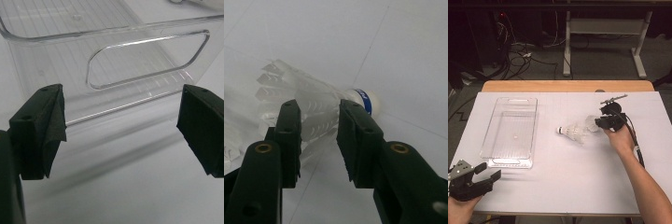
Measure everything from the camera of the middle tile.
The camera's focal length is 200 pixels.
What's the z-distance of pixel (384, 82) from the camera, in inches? Roughly 6.6 in.
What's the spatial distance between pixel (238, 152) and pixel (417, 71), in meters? Roughly 0.152 m.
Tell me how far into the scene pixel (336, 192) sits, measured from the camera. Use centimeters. Roughly 13.4 cm.
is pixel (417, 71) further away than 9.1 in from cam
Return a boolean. False
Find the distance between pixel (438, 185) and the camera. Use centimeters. Roughly 6.0 cm.
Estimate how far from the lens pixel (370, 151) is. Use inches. Roughly 3.1 in.
